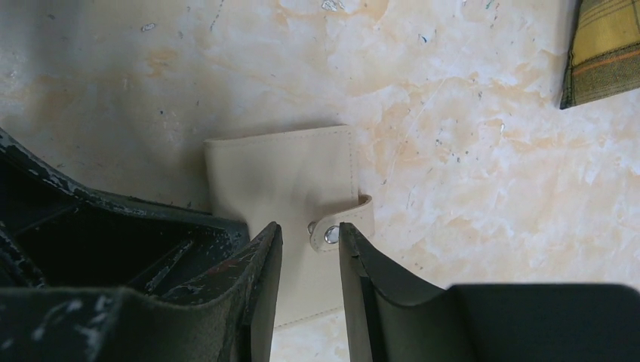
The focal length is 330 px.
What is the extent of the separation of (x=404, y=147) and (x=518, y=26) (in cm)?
10.9

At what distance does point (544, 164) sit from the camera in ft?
0.782

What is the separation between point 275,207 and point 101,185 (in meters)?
0.081

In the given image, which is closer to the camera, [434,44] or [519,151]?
[434,44]

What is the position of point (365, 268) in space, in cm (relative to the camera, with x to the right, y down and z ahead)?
(1.3, 2.4, 9.1)

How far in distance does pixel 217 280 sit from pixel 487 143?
19.9cm

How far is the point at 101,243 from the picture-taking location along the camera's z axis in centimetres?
9.5

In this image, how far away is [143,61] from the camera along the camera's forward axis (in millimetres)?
144

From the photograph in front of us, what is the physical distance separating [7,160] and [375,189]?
0.531 ft

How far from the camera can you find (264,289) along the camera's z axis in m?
0.096

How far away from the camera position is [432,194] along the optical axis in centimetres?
21.1

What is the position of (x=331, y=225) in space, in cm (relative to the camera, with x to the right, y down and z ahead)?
(0.6, 2.2, 16.8)

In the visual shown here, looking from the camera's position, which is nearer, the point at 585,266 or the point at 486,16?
the point at 486,16

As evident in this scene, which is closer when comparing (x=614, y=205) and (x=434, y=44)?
(x=434, y=44)

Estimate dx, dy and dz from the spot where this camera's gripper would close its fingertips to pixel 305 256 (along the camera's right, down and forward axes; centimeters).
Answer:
(-0.4, 1.8, 2.5)

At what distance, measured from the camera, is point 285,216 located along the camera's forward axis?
0.165 metres

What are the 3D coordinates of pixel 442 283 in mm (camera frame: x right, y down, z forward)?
(87, 71, 231)

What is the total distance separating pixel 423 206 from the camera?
210 millimetres

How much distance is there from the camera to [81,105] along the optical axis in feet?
0.460

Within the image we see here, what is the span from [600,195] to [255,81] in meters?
0.291

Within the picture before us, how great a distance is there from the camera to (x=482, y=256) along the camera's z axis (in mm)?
238

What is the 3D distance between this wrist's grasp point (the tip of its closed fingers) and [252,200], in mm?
32

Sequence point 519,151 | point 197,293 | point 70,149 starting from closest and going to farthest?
point 197,293
point 70,149
point 519,151

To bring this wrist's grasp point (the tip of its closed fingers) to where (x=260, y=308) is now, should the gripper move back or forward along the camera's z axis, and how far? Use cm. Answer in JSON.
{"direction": "back", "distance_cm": 6.0}

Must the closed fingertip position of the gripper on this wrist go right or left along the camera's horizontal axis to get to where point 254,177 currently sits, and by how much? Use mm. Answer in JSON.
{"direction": "left", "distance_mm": 27}

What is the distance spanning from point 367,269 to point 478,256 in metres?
0.181

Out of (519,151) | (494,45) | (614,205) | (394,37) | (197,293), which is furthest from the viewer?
(614,205)
